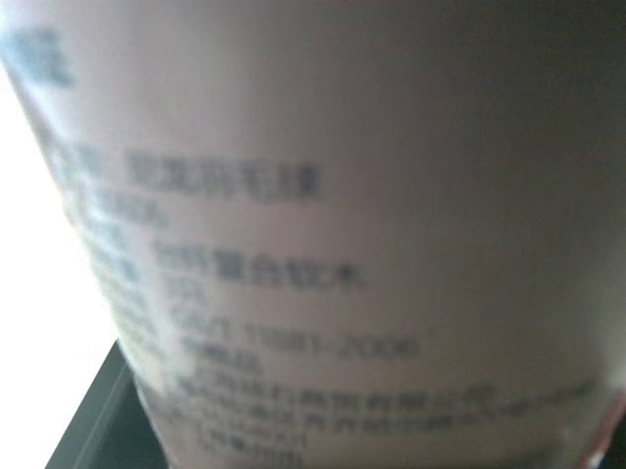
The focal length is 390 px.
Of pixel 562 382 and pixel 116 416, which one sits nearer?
pixel 562 382

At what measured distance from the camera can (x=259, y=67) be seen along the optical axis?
0.135ft

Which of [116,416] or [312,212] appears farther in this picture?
[116,416]

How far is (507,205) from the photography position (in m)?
0.045

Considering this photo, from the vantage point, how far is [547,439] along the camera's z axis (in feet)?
0.207

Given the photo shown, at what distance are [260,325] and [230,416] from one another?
0.024 meters

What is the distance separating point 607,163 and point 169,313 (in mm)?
63

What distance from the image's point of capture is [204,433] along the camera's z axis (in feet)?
0.245

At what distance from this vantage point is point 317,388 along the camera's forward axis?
0.196 feet

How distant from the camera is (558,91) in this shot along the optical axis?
0.129 ft

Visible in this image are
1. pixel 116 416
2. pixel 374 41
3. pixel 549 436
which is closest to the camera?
pixel 374 41

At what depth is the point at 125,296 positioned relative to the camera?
6.4cm

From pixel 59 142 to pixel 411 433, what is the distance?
0.226 feet

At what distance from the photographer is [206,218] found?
5.1 centimetres

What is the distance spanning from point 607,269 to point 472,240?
21 millimetres

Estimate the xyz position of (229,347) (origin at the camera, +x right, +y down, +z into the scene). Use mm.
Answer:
(-13, 18, 61)

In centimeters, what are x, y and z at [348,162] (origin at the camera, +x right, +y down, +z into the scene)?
(0.4, -0.8, 4.3)

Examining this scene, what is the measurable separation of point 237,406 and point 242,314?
2.1 cm

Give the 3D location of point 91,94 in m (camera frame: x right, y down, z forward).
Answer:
(-0.028, -0.018, 0.049)

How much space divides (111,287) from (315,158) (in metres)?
0.044

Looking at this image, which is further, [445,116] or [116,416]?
[116,416]

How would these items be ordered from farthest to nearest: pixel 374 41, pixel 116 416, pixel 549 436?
1. pixel 116 416
2. pixel 549 436
3. pixel 374 41

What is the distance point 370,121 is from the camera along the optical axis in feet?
0.135
